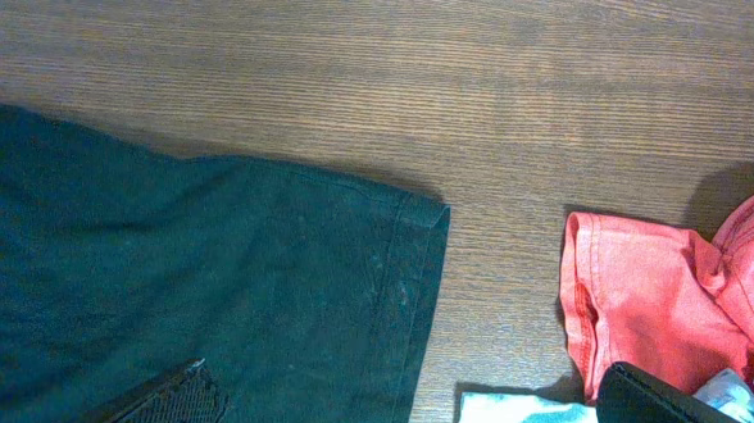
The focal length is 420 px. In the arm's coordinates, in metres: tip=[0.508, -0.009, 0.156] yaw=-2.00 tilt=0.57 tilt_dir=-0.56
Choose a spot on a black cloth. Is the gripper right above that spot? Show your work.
Black cloth: at (244, 262)
Going straight down, the gripper lands at: (386, 323)
Gap right in the image ≈ -0.085 m
Gap up in the image ≈ 0.036 m
Image right, in the arm's axes = (cos(yaw), sin(yaw)) = (cos(-2.00), sin(-2.00)) = (-0.416, -0.909)
Image up, in the arm's axes = (-sin(yaw), cos(yaw)) = (0.909, -0.416)
Move = gap right × image right + gap up × image up = -0.085 × (-0.416, -0.909) + 0.036 × (0.909, -0.416) = (0.068, 0.062) m
Goal = tip + move = (0.508, -0.009) + (0.068, 0.062) = (0.576, 0.053) m
Distance to move = √(0.068² + 0.062²) = 0.092 m
Lined up (within 0.02 m)? 0.092 ≥ 0.02, so no
